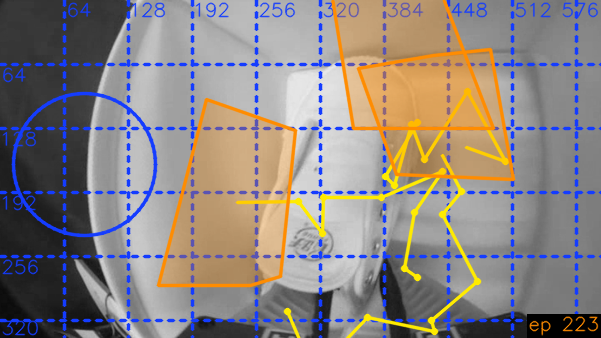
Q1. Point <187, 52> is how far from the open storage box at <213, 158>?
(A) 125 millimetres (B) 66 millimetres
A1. (B)

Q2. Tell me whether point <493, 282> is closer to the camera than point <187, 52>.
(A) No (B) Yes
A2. (A)

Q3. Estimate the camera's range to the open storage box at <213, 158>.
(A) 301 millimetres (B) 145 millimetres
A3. (B)

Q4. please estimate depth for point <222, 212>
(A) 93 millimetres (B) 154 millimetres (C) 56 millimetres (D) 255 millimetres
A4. (B)

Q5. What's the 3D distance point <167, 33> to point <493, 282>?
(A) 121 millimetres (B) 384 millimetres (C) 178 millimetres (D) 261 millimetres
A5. (D)

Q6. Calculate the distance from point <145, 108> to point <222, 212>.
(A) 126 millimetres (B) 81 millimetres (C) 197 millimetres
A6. (B)

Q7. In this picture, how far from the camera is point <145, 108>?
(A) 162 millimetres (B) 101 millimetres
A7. (B)

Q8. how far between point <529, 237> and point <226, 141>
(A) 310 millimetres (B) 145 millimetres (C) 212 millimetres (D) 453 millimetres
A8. (C)

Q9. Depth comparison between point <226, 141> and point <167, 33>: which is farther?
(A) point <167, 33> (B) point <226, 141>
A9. (B)

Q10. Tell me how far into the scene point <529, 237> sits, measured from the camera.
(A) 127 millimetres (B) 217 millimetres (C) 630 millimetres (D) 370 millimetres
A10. (A)

